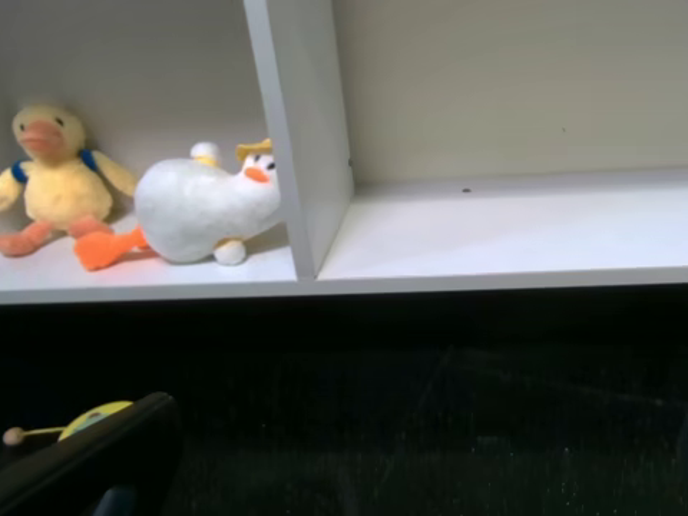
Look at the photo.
1. Suppose an object were set at the exact midpoint of the white plush duck at pixel (207, 208) and the yellow plush duck at pixel (46, 181). Would it show up left of the white plush duck at pixel (207, 208) in the image?
Yes.
2. To drag the yellow plush duck at pixel (46, 181) away from the centre of the photo, which way should it be pulled, left or right?
Left.
